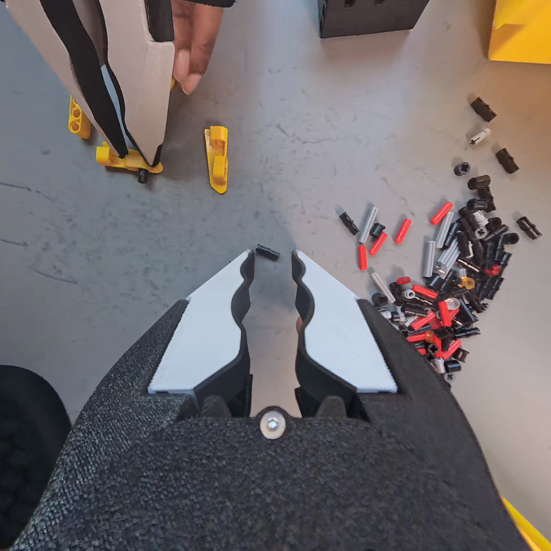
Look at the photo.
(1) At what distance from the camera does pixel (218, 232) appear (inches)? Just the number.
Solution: 6.1
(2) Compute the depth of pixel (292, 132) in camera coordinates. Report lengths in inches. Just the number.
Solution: 5.9
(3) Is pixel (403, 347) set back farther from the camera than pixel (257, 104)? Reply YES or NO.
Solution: NO
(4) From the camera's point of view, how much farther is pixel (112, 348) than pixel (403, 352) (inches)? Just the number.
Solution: 3.6
